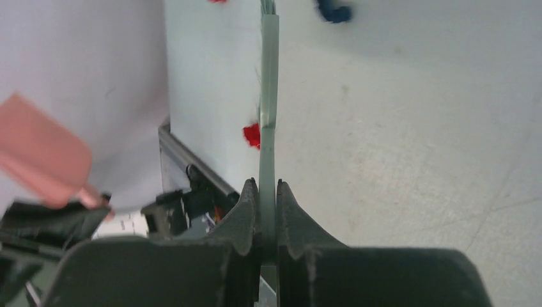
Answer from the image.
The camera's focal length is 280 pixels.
the surface at (378, 157) vs the surface at (208, 91) farther: surface at (208, 91)
the surface at (507, 39) or the surface at (426, 99) nearer camera: surface at (507, 39)
the surface at (501, 244) depth (millimetres): 240
Euclidean distance the surface at (507, 39) to the surface at (415, 171) (millimetres): 133
